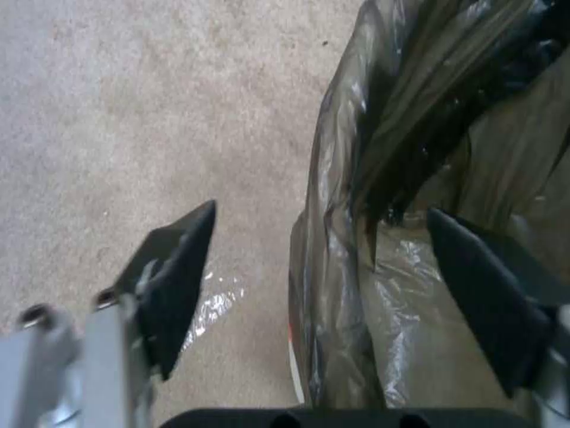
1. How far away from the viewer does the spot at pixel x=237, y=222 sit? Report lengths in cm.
~35.4 cm
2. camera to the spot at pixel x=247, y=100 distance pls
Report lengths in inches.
~15.8 in
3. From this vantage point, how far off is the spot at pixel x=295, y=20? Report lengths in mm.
~444 mm
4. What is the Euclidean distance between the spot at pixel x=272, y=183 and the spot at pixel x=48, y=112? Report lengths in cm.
~28.4 cm
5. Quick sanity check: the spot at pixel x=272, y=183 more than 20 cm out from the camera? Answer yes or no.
Yes
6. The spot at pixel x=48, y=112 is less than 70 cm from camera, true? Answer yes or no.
Yes
